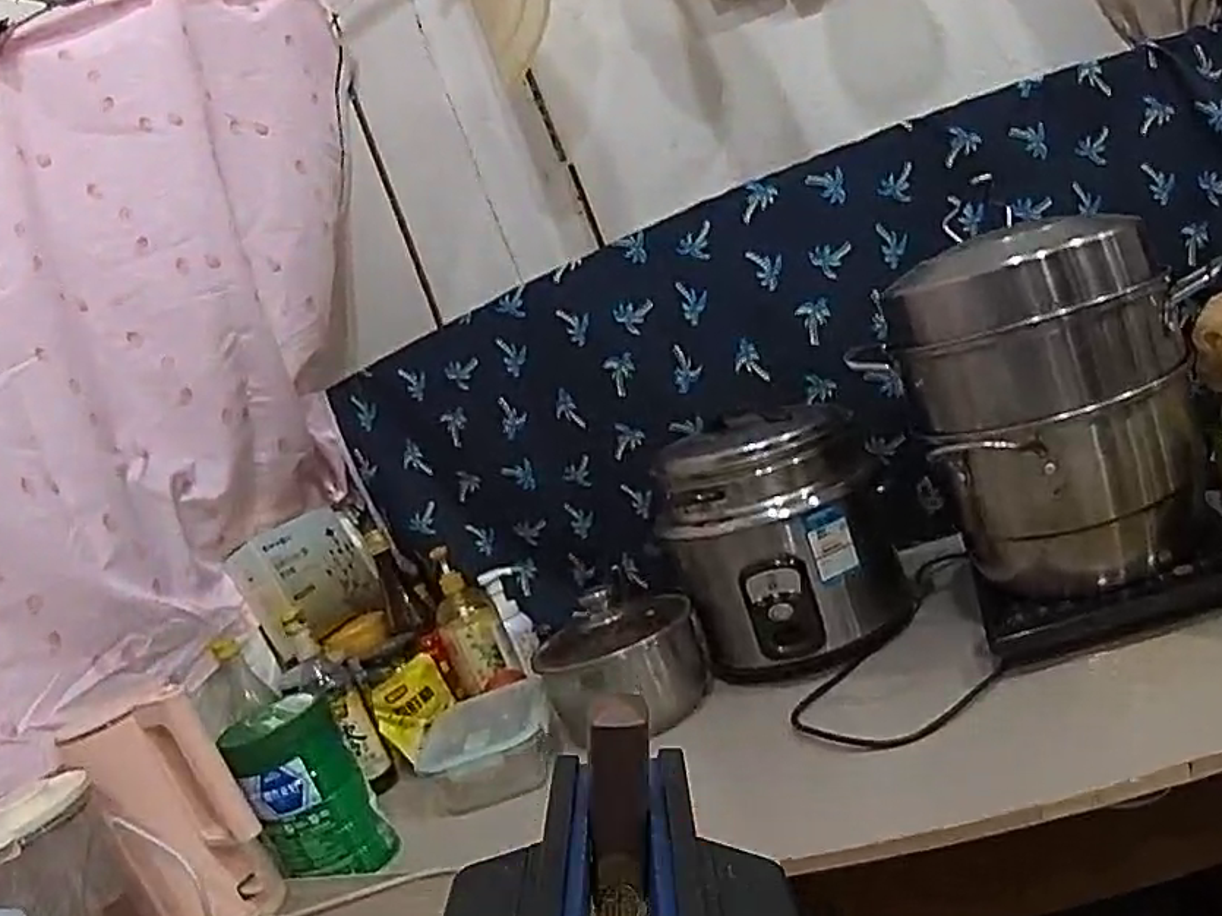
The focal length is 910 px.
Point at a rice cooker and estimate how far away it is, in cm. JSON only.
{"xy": [782, 552], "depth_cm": 90.5}
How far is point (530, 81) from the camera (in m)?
1.196
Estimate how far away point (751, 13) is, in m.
1.085
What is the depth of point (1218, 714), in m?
0.570
